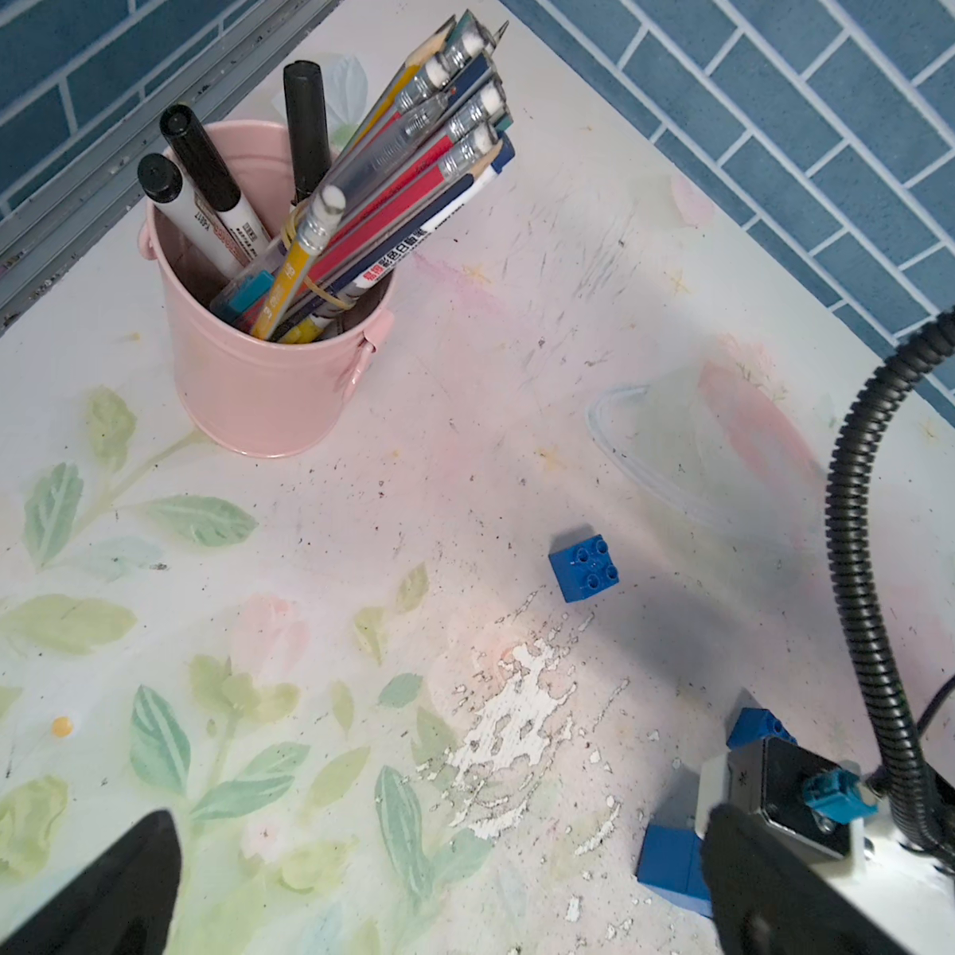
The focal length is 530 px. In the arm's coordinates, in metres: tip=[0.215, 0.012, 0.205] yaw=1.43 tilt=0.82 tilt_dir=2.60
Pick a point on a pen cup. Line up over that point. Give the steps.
Pen cup: at (267, 362)
Where the gripper would land: (293, 719)
Offset right in the image ≈ -0.032 m
Offset up in the image ≈ 0.130 m
Image right, in the arm's axes = (cos(yaw), sin(yaw)) = (cos(1.43), sin(1.43)) = (0.140, 0.990)
Image up, in the arm's axes = (-sin(yaw), cos(yaw)) = (-0.990, 0.140)
Move = offset right × image right + offset up × image up = -0.032 × (0.140, 0.990) + 0.130 × (-0.990, 0.140) = (-0.133, -0.013) m
New position = tip + move = (0.215, 0.012) + (-0.133, -0.013) = (0.082, -0.001) m
Length of the move = √((-0.133)² + (-0.013)²) = 0.134 m
Lined up to begin with (within 0.02 m)? 0.134 ≥ 0.02, so no
